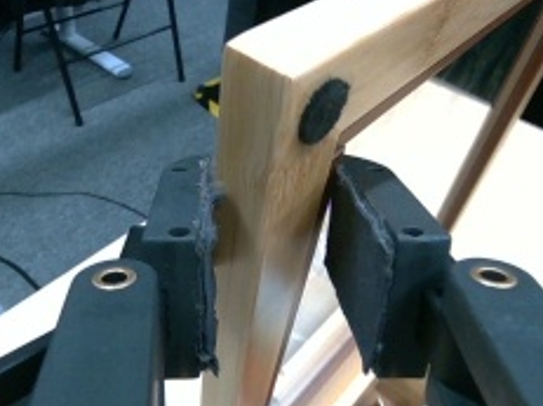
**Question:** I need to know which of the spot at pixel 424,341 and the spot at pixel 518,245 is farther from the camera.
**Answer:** spot at pixel 518,245

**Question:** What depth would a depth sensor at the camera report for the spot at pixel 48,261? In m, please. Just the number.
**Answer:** 1.20

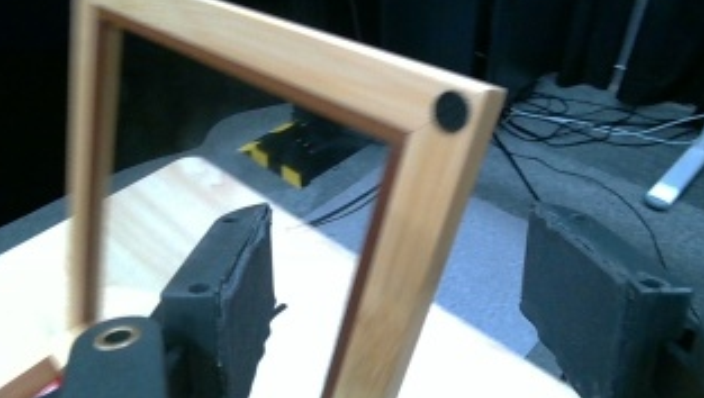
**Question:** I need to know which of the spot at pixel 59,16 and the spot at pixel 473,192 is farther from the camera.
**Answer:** spot at pixel 473,192

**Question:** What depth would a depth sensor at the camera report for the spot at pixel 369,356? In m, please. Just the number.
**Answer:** 0.15

